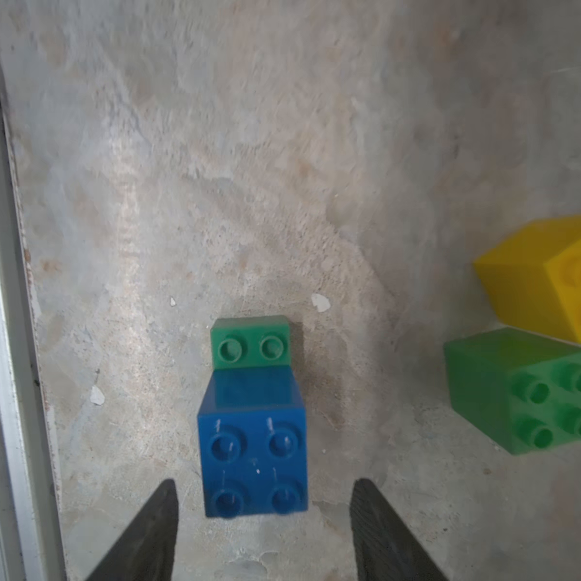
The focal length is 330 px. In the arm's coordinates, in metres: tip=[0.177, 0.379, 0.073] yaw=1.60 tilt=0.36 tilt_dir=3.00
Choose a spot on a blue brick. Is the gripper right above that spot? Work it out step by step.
Blue brick: at (253, 453)
Spot straight below the gripper: (269, 489)
Offset right in the image ≈ -0.005 m
Offset up in the image ≈ 0.010 m
Image right, in the arm's axes = (cos(yaw), sin(yaw)) = (cos(1.60), sin(1.60)) = (-0.029, 1.000)
Image up, in the arm's axes = (-sin(yaw), cos(yaw)) = (-1.000, -0.029)
Move = offset right × image right + offset up × image up = -0.005 × (-0.029, 1.000) + 0.010 × (-1.000, -0.029) = (-0.010, -0.005) m
New position = tip + move = (0.177, 0.379) + (-0.010, -0.005) = (0.167, 0.374) m
Distance to move = √((-0.010)² + (-0.005)²) = 0.011 m
Lined up (within 0.02 m)? 0.011 < 0.02, so yes
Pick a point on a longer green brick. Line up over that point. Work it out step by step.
Longer green brick: at (251, 342)
Spot straight below the gripper: (269, 489)
Offset right in the image ≈ -0.005 m
Offset up in the image ≈ 0.032 m
Image right, in the arm's axes = (cos(yaw), sin(yaw)) = (cos(1.60), sin(1.60)) = (-0.029, 1.000)
Image up, in the arm's axes = (-sin(yaw), cos(yaw)) = (-1.000, -0.029)
Move = offset right × image right + offset up × image up = -0.005 × (-0.029, 1.000) + 0.032 × (-1.000, -0.029) = (-0.032, -0.006) m
New position = tip + move = (0.177, 0.379) + (-0.032, -0.006) = (0.145, 0.373) m
Distance to move = √((-0.032)² + (-0.006)²) = 0.033 m
Lined up already (within 0.02 m)? 0.033 ≥ 0.02, so no
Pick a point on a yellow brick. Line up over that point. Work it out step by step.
Yellow brick: at (568, 272)
Spot straight below the gripper: (269, 489)
Offset right in the image ≈ 0.101 m
Offset up in the image ≈ 0.060 m
Image right, in the arm's axes = (cos(yaw), sin(yaw)) = (cos(1.60), sin(1.60)) = (-0.029, 1.000)
Image up, in the arm's axes = (-sin(yaw), cos(yaw)) = (-1.000, -0.029)
Move = offset right × image right + offset up × image up = 0.101 × (-0.029, 1.000) + 0.060 × (-1.000, -0.029) = (-0.063, 0.099) m
New position = tip + move = (0.177, 0.379) + (-0.063, 0.099) = (0.114, 0.478) m
Distance to move = √((-0.063)² + 0.099²) = 0.117 m
Lined up already (within 0.02 m)? 0.117 ≥ 0.02, so no
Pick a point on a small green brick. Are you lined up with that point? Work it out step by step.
Small green brick: at (520, 388)
Spot straight below the gripper: (269, 489)
Offset right in the image ≈ 0.090 m
Offset up in the image ≈ 0.021 m
Image right, in the arm's axes = (cos(yaw), sin(yaw)) = (cos(1.60), sin(1.60)) = (-0.029, 1.000)
Image up, in the arm's axes = (-sin(yaw), cos(yaw)) = (-1.000, -0.029)
Move = offset right × image right + offset up × image up = 0.090 × (-0.029, 1.000) + 0.021 × (-1.000, -0.029) = (-0.024, 0.089) m
New position = tip + move = (0.177, 0.379) + (-0.024, 0.089) = (0.153, 0.468) m
Distance to move = √((-0.024)² + 0.089²) = 0.092 m
Lined up (within 0.02 m)? 0.092 ≥ 0.02, so no
